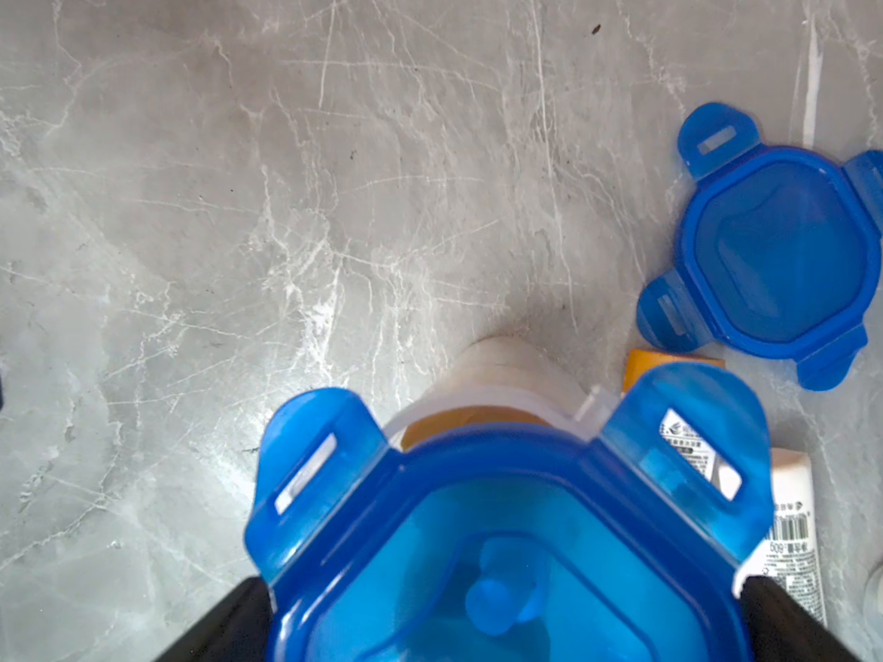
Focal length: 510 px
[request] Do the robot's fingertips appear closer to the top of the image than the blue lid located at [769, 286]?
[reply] No.
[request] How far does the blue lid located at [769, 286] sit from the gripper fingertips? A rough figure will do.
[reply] 18 centimeters.
